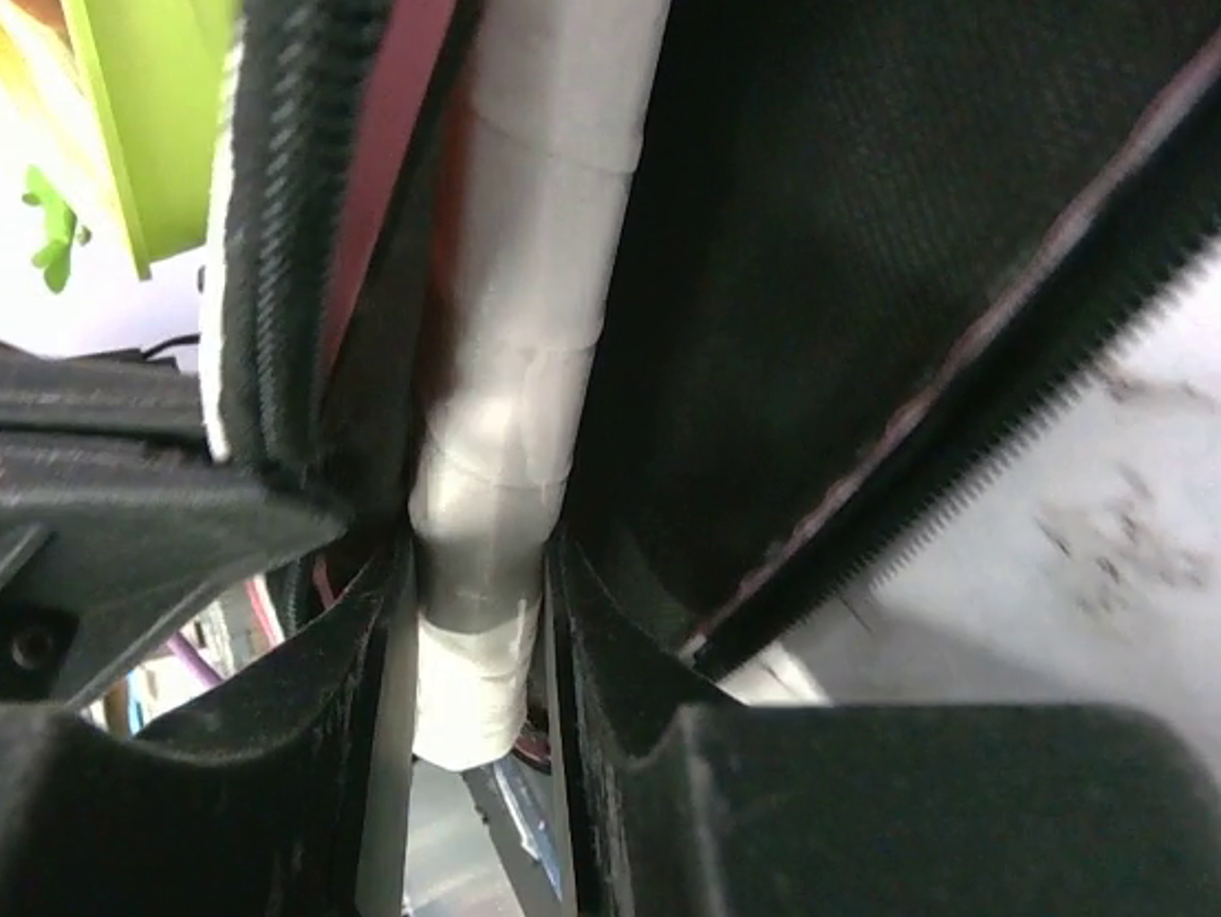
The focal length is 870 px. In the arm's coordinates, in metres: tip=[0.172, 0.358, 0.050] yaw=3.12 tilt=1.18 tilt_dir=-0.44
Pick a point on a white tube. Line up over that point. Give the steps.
White tube: pixel (576, 5)
Where the gripper would land: (486, 559)
Gap right in the picture ≈ 0.028 m
Gap up in the picture ≈ 0.086 m
Picture right, in the arm's axes = (cos(yaw), sin(yaw)) = (cos(3.12), sin(3.12)) = (-1.000, 0.022)
Picture up, in the arm's axes = (-sin(yaw), cos(yaw)) = (-0.022, -1.000)
Move = gap right × picture right + gap up × picture up = 0.028 × (-1.000, 0.022) + 0.086 × (-0.022, -1.000) = (-0.030, -0.085) m
New position = tip + move = (0.172, 0.358) + (-0.030, -0.085) = (0.142, 0.273) m
Distance to move = √((-0.030)² + (-0.085)²) = 0.090 m
Lined up before moving (within 0.02 m)? 0.090 ≥ 0.02, so no
